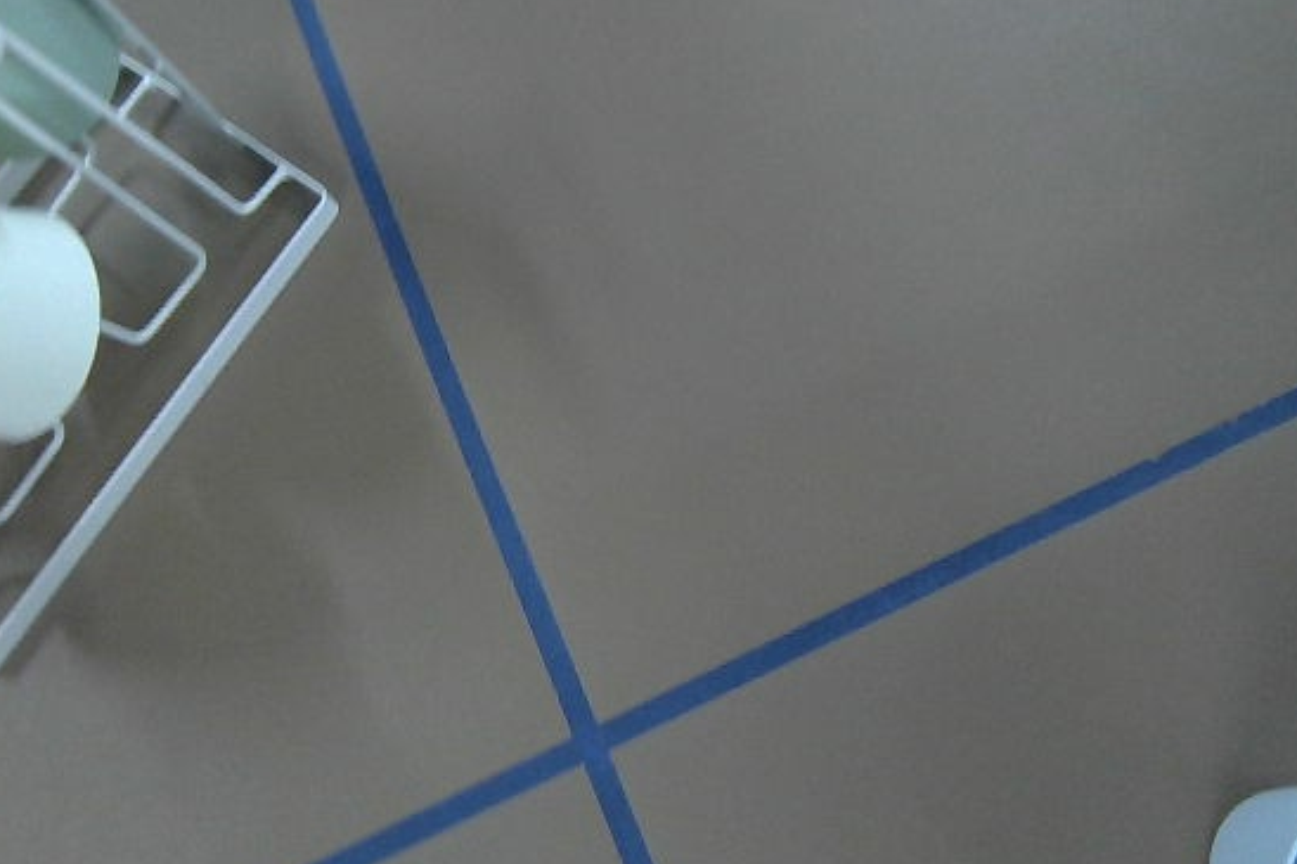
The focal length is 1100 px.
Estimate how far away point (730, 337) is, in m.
0.441
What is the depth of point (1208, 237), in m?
0.437
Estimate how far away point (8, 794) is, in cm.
41.7
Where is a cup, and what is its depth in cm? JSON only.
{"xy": [13, 271], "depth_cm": 34.3}
